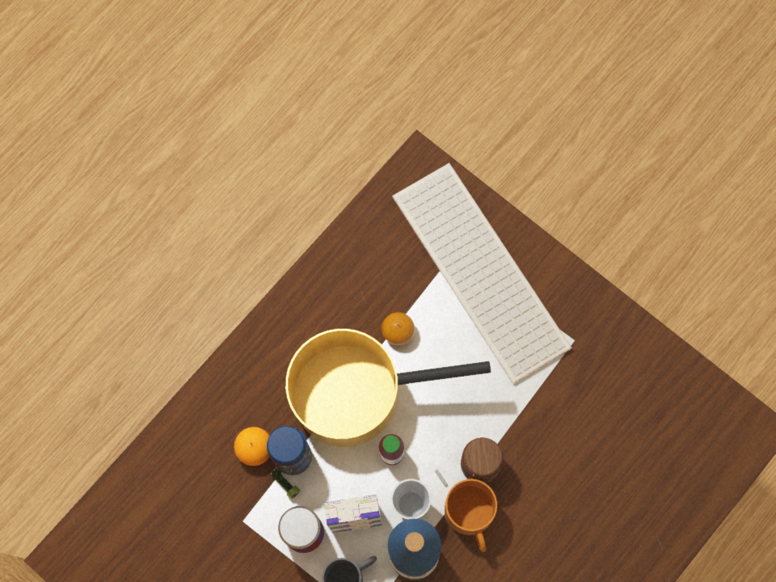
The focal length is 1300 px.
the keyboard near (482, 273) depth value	2.48 m
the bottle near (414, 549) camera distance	2.06 m
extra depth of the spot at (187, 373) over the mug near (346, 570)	1.02 m
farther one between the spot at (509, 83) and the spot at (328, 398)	the spot at (509, 83)
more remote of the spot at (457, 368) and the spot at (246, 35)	the spot at (246, 35)
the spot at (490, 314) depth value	2.46 m
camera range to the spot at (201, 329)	3.40 m
